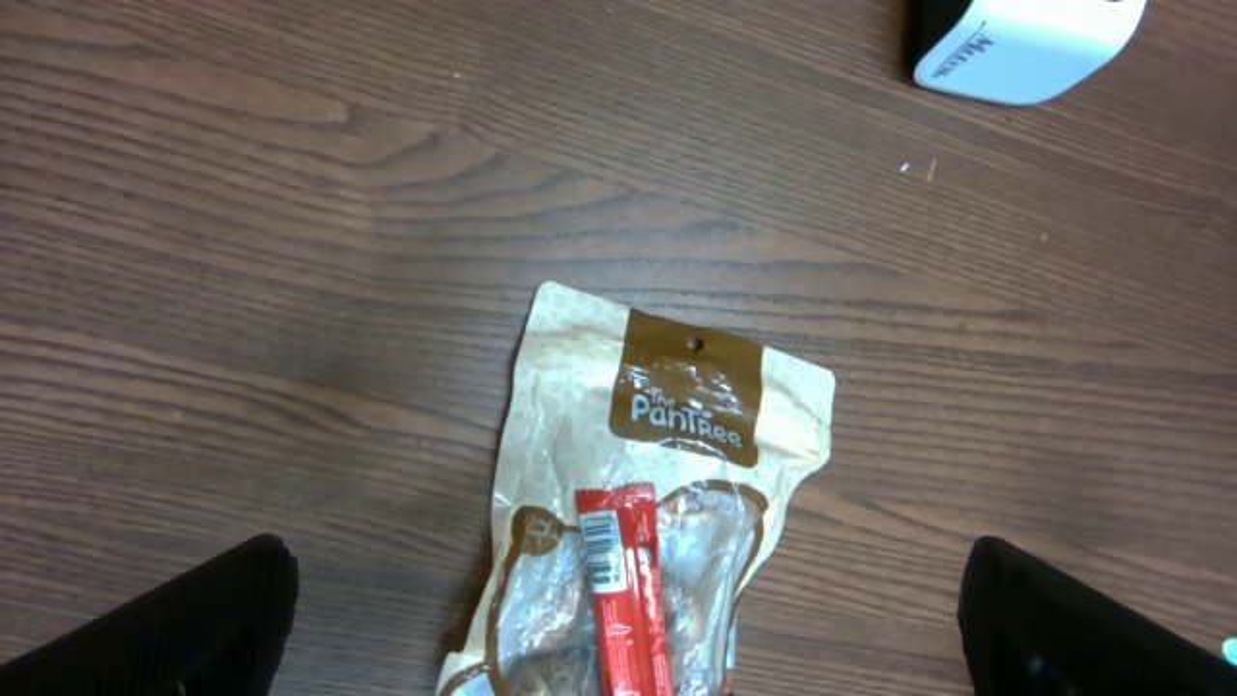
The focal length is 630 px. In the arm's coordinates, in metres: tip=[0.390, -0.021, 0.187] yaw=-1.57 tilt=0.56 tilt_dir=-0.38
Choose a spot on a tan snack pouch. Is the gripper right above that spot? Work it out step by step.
Tan snack pouch: pixel (660, 403)
Where the gripper would land: (522, 454)
Offset right in the image ≈ 0.059 m
Offset up in the image ≈ 0.022 m
Image right, in the arm's axes = (cos(yaw), sin(yaw)) = (cos(-1.57), sin(-1.57)) = (0.001, -1.000)
Image up, in the arm's axes = (-sin(yaw), cos(yaw)) = (1.000, 0.001)
Move = offset right · image right + offset up · image up = 0.059 · (0.001, -1.000) + 0.022 · (1.000, 0.001) = (0.022, -0.059) m
Target = tip + move = (0.390, -0.021) + (0.022, -0.059) = (0.412, -0.080) m
Distance to move = √(0.022² + (-0.059)²) = 0.063 m
Lined up (within 0.02 m)? 0.063 ≥ 0.02, so no
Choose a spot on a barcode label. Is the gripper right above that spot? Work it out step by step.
Barcode label: pixel (600, 522)
Where the gripper would land: (522, 454)
Offset right in the image ≈ 0.032 m
Offset up in the image ≈ -0.028 m
Image right, in the arm's axes = (cos(yaw), sin(yaw)) = (cos(-1.57), sin(-1.57)) = (0.001, -1.000)
Image up, in the arm's axes = (-sin(yaw), cos(yaw)) = (1.000, 0.001)
Move = offset right · image right + offset up · image up = 0.032 · (0.001, -1.000) + (-0.028) · (1.000, 0.001) = (-0.028, -0.032) m
Target = tip + move = (0.390, -0.021) + (-0.028, -0.032) = (0.362, -0.053) m
Distance to move = √((-0.028)² + (-0.032)²) = 0.043 m
Lined up (within 0.02 m)? 0.043 ≥ 0.02, so no
